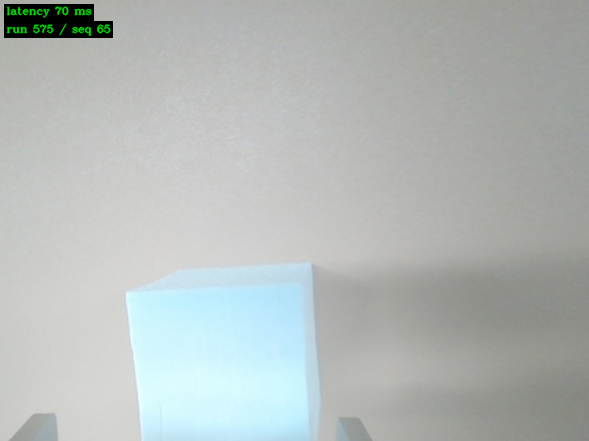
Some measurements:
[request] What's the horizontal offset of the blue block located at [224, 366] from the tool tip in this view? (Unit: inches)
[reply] 0.3in right.
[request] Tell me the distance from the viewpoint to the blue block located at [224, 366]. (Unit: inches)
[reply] 5.8in.
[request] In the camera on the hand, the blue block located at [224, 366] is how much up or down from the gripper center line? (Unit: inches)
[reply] 1.0in up.
